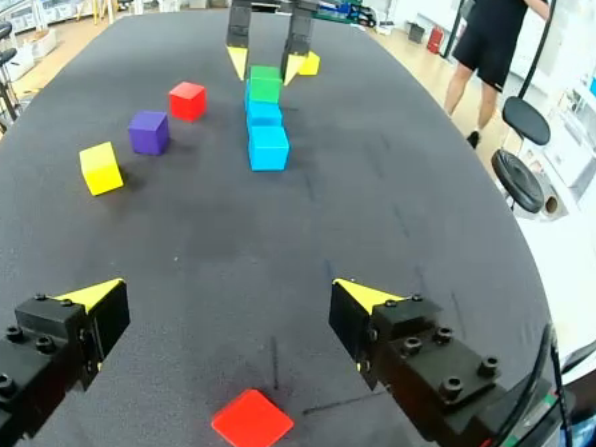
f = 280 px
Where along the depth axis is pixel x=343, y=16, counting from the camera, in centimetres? It's roughly 336.4 centimetres from the lens.
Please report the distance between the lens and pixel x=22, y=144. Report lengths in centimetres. I'd say 19.9 centimetres.
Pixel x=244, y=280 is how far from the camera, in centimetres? The depth is 19.0 centimetres.
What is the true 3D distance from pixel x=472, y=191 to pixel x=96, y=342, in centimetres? roughly 38.4 centimetres
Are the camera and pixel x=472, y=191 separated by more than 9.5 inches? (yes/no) Yes
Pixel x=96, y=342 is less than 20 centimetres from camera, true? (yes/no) Yes
